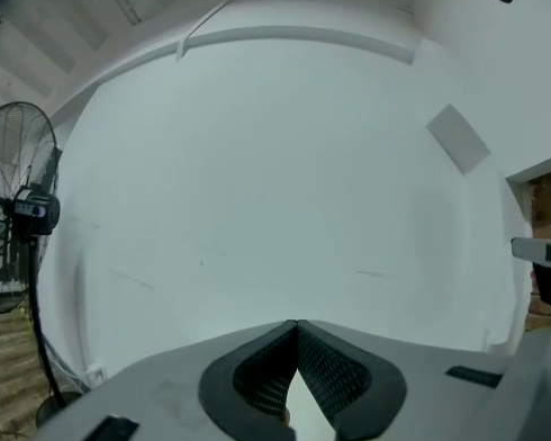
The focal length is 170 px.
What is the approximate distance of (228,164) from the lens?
0.503m

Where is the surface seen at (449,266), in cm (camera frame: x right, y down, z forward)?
(53.7, 12.9, 36.0)

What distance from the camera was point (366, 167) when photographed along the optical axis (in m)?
0.454

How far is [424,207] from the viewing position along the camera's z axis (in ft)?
1.340

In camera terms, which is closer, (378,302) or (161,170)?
(378,302)

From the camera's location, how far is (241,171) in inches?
19.42

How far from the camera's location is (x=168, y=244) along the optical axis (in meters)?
0.476

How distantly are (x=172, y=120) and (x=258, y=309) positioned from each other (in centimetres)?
74.1

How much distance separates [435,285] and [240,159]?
2.314ft

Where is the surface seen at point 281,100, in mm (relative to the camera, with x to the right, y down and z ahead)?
(14, -417, 535)

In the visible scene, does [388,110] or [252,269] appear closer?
[252,269]

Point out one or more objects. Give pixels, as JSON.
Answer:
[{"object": "fan", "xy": [14, 209]}]

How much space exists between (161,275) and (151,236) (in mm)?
128

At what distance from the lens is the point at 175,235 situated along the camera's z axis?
47.9 cm

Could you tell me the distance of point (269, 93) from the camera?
0.548 metres

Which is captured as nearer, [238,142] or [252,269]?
[252,269]

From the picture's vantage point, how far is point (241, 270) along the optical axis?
17.10 inches

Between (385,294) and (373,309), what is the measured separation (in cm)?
5.3
